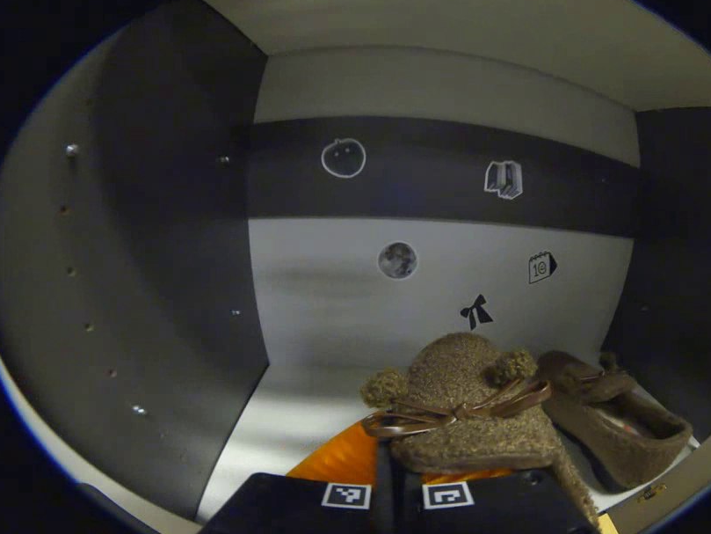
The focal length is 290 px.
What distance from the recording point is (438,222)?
0.27 metres

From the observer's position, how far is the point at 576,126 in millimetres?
212

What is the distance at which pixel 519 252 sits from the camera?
0.27m

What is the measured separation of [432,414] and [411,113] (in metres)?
0.28

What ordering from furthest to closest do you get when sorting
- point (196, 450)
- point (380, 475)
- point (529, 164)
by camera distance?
point (529, 164)
point (196, 450)
point (380, 475)

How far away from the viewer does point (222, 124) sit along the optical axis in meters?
0.20

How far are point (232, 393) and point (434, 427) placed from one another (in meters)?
0.22

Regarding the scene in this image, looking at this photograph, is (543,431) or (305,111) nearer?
(543,431)

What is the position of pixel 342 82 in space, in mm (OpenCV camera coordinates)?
(-23, -221, 237)

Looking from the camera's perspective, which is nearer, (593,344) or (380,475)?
(380,475)

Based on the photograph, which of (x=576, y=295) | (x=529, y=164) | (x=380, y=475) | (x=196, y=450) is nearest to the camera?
(x=380, y=475)

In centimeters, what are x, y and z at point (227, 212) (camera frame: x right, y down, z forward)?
(-12.4, -5.9, 24.5)

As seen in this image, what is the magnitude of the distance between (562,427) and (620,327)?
21.1 centimetres

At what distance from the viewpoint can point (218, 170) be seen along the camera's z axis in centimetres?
21.7

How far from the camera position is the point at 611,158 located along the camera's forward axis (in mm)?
213

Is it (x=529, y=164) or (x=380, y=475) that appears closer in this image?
(x=380, y=475)

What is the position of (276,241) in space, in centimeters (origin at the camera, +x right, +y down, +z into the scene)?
(-8.6, -3.2, 29.6)

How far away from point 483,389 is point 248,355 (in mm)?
255

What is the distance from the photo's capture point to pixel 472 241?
0.27 m

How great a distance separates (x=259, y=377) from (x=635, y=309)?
19.98 inches

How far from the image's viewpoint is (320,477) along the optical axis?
0.08m

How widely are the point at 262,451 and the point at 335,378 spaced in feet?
0.47

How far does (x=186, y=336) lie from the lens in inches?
7.11
